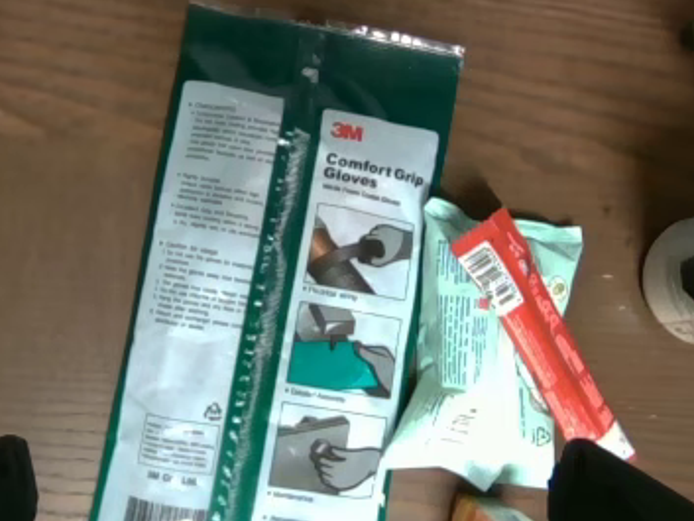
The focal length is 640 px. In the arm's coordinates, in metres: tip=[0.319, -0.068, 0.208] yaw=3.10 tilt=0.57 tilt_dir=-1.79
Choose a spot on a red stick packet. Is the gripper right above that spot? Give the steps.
Red stick packet: at (490, 248)
Going straight down, the gripper lands at: (235, 366)
Offset right in the picture ≈ 0.111 m
Offset up in the picture ≈ 0.056 m
Picture right, in the arm's axes = (cos(yaw), sin(yaw)) = (cos(3.10), sin(3.10)) = (-0.999, 0.042)
Picture up, in the arm's axes = (-sin(yaw), cos(yaw)) = (-0.042, -0.999)
Move = offset right × picture right + offset up × picture up = 0.111 × (-0.999, 0.042) + 0.056 × (-0.042, -0.999) = (-0.113, -0.051) m
Target = tip + move = (0.319, -0.068) + (-0.113, -0.051) = (0.206, -0.119) m
Length of the move = √((-0.113)² + (-0.051)²) = 0.124 m
Lined up (within 0.02 m)? 0.124 ≥ 0.02, so no
